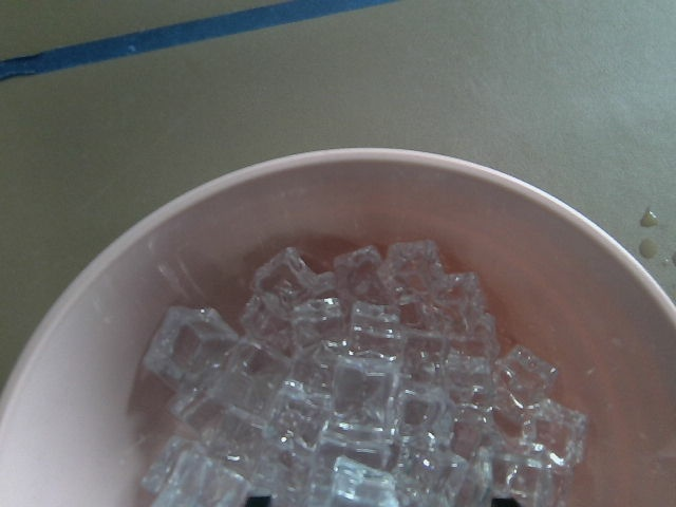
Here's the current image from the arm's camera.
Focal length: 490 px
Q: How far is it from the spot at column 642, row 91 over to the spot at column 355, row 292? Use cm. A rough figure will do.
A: 18 cm
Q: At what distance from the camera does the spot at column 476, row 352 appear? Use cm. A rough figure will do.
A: 19 cm
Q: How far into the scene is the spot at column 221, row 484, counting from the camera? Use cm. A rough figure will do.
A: 17 cm
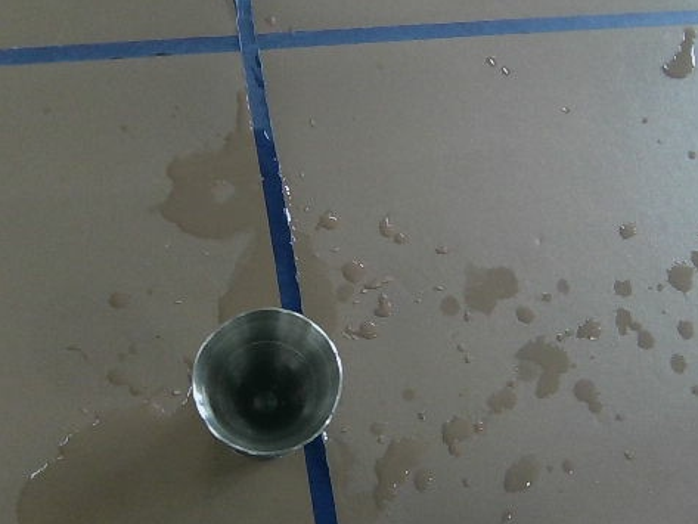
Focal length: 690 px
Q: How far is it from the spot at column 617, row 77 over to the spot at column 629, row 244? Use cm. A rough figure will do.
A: 11 cm
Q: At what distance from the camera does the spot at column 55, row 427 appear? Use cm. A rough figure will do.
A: 32 cm
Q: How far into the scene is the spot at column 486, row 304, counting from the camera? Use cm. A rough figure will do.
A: 36 cm
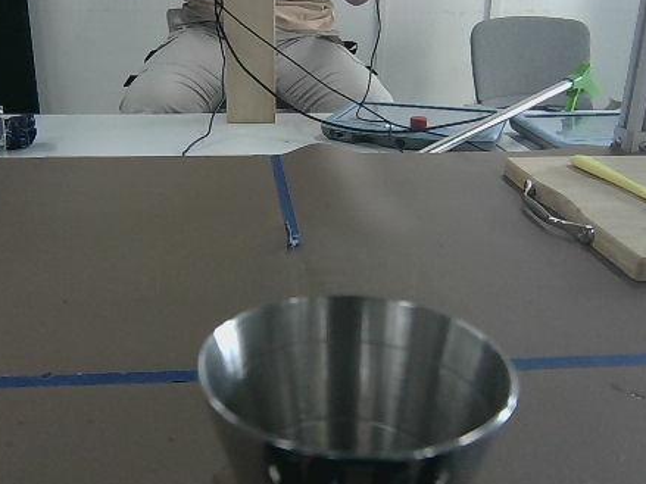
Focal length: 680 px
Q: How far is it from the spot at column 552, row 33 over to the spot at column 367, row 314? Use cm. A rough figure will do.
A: 219 cm
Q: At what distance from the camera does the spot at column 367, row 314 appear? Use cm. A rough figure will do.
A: 24 cm
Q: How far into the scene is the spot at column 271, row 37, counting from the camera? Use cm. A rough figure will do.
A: 125 cm
